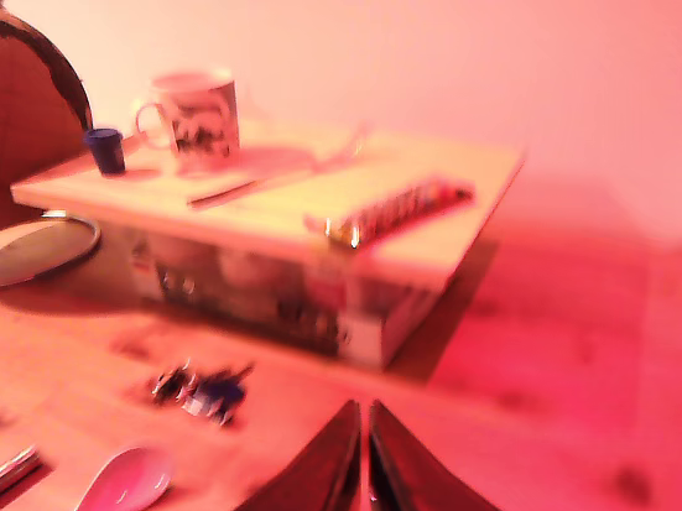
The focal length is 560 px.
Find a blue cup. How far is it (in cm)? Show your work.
Position in the image: (103, 141)
Edge pixels: (102, 129), (106, 173)
Apparent span = √((106 − 102)² + (173 − 129)²) = 44 px
True span ≈ 4.3 cm
Depth = focal length × true span ÷ apparent span = 560 × 4.3 ÷ 44 = 54.7 cm
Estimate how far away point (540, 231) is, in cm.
74.2
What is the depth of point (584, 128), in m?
0.680
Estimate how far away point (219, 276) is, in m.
0.566
